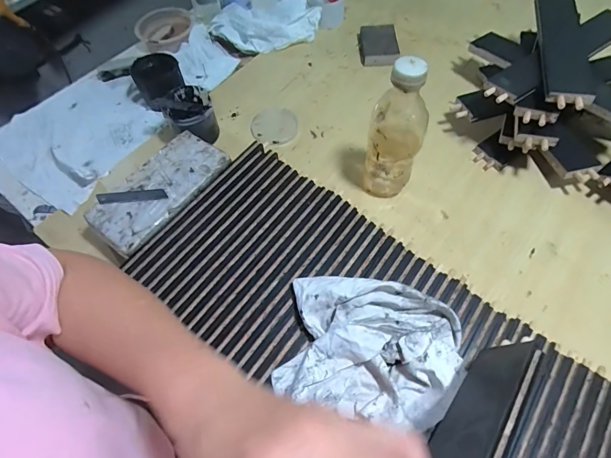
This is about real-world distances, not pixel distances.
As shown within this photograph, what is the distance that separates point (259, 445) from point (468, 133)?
24.19 inches

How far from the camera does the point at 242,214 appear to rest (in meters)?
0.511

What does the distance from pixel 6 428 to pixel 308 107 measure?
2.020 feet

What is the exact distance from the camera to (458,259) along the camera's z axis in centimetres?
52.5

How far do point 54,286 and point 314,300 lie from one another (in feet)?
0.800

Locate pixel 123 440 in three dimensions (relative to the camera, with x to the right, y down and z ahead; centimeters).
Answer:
(-12.3, 14.4, 25.0)

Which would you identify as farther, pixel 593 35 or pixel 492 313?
pixel 593 35

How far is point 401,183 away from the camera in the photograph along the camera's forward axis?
22.14 inches

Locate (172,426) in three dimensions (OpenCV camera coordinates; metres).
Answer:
(-0.076, 0.113, 0.211)

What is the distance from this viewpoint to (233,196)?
0.525 m

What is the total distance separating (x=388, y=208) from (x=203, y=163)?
0.945 ft

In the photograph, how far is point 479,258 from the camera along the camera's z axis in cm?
52.7

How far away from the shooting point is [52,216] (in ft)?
1.953

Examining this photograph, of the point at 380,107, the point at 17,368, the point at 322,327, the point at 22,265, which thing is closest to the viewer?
the point at 17,368

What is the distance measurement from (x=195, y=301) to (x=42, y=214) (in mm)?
347

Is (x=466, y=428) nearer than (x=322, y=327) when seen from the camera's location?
Yes

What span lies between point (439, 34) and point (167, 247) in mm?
782

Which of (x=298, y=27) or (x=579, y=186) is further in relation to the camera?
(x=298, y=27)

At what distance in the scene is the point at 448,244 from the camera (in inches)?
21.46

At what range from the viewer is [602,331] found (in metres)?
0.473

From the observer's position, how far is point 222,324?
434 mm

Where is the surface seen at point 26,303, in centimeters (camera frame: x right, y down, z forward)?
(-19.9, 5.3, 26.3)

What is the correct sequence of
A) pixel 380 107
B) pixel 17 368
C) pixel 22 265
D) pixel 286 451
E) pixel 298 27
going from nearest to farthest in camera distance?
pixel 286 451
pixel 17 368
pixel 22 265
pixel 380 107
pixel 298 27
